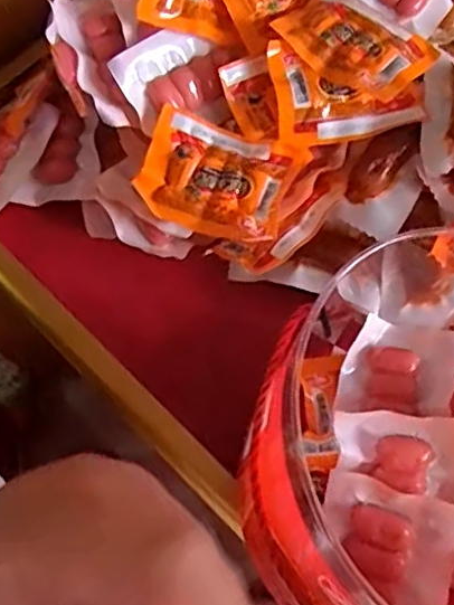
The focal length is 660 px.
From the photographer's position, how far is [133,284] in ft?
1.520

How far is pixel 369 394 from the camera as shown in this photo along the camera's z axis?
386 millimetres

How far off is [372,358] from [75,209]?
0.219 m

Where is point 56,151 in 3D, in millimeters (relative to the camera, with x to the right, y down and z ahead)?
(-117, -105, 445)

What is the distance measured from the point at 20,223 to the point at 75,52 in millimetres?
125

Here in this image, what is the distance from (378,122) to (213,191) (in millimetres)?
114

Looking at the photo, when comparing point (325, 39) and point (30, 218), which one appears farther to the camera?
point (30, 218)

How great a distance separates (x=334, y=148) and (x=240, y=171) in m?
0.067

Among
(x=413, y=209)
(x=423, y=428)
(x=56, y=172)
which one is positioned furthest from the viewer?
(x=56, y=172)

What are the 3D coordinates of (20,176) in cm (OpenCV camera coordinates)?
(-14.2, -8.8, 44.9)

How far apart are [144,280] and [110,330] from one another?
1.66 inches

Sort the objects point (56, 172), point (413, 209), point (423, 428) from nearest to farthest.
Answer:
1. point (423, 428)
2. point (413, 209)
3. point (56, 172)

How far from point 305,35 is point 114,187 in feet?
0.516

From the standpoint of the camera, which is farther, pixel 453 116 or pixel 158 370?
pixel 158 370

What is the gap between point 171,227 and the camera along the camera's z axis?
16.26 inches

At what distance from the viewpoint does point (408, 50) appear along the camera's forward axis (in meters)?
0.395

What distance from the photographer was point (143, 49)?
1.277ft

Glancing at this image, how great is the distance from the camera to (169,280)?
1.516 feet

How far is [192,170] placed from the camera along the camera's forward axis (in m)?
0.392

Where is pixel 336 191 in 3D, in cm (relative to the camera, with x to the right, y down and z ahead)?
(7.0, -7.2, 41.5)

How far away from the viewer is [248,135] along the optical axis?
40.2cm

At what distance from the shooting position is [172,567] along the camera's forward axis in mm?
140
